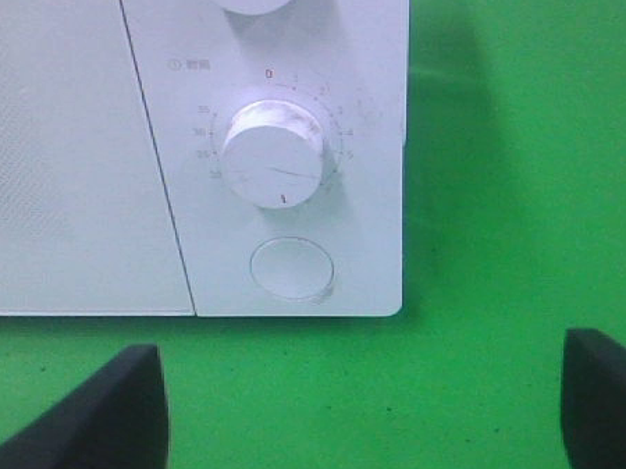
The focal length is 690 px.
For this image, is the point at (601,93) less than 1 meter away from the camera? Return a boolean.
True
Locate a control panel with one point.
(373,209)
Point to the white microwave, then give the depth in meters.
(34,105), 0.257 meters
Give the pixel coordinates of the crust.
I don't see the crust anywhere in the frame.
